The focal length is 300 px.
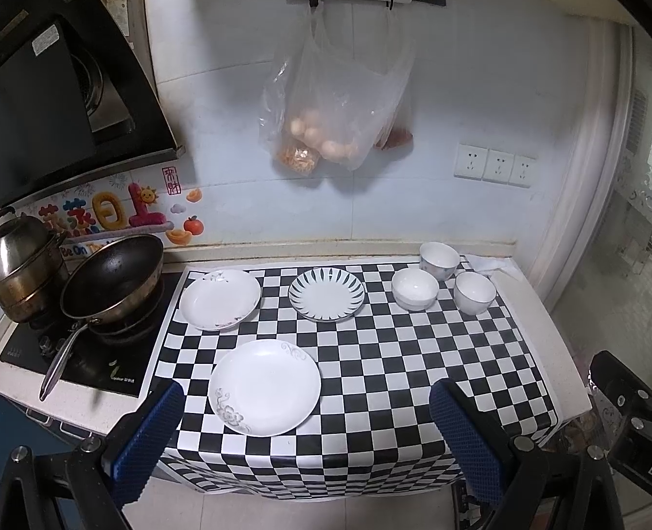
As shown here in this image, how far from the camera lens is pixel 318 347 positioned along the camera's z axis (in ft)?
1.893

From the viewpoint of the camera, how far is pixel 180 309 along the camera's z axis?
622mm

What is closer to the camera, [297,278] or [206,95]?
[206,95]

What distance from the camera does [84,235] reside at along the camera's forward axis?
2.421ft

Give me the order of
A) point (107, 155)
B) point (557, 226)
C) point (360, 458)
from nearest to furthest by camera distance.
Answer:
1. point (360, 458)
2. point (107, 155)
3. point (557, 226)

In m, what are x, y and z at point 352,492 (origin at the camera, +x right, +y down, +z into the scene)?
(0.072, 0.528, 0.545)

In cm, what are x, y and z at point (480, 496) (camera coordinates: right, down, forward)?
(5.0, 7.0, 6.2)

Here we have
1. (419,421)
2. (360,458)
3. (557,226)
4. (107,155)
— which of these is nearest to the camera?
(360,458)

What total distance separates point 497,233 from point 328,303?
55.9 cm

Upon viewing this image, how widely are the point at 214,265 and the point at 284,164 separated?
0.343 m

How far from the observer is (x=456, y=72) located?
1.688 feet

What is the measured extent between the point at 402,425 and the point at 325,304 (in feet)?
1.052

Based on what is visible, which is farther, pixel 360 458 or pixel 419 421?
pixel 419 421

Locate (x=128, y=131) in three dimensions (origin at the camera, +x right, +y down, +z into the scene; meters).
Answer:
(-0.409, -0.296, 0.480)

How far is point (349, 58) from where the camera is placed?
1.542 feet

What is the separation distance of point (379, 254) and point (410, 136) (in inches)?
13.38

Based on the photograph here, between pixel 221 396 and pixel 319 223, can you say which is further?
pixel 319 223

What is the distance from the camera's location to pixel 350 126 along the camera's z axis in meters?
0.544

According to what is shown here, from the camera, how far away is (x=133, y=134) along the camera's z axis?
486mm

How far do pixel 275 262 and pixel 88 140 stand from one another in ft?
1.829

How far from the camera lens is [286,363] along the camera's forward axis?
21.37 inches

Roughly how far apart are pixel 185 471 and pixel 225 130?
0.761 m

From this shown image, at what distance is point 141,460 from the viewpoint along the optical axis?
0.214ft
